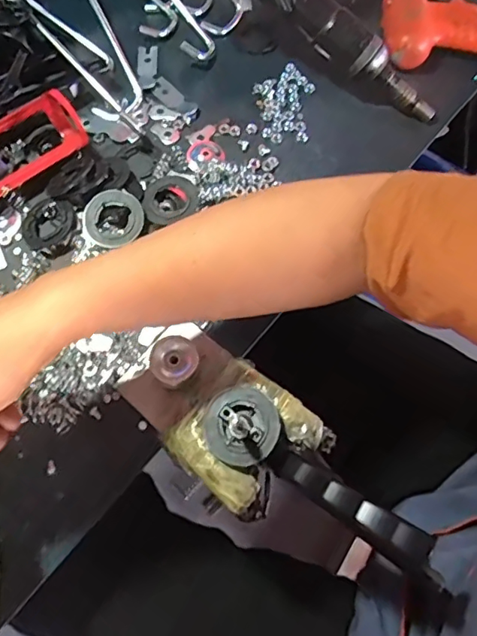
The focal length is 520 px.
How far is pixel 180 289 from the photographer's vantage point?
28.8 cm

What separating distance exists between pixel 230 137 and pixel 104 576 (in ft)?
1.254

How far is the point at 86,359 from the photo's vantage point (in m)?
0.388

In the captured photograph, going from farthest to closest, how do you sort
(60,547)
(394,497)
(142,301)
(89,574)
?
(394,497) > (89,574) > (60,547) > (142,301)

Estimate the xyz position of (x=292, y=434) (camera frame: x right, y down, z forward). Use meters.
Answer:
(0.034, 0.073, 0.353)

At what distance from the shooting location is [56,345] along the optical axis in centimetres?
26.9

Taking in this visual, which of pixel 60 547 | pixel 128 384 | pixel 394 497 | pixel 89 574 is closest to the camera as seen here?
pixel 60 547

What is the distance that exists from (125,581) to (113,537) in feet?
0.105

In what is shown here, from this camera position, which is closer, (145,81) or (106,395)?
(106,395)

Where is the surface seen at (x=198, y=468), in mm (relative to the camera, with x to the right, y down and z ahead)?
(-26, 93, 343)

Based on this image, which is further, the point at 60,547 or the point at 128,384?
the point at 128,384

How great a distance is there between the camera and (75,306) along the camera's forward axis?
26.7 cm

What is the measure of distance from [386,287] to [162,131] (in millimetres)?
276

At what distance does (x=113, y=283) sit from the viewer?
27.0 cm

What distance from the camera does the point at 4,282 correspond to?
0.412 m

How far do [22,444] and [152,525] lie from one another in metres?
0.137

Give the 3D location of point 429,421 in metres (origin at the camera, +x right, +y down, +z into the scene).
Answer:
(0.152, 0.080, 0.445)

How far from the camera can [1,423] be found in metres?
0.300

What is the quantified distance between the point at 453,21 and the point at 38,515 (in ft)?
1.836

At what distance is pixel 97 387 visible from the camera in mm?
386

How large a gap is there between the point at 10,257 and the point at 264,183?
22.7 centimetres

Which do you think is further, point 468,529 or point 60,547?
point 468,529

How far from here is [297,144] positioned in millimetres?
467
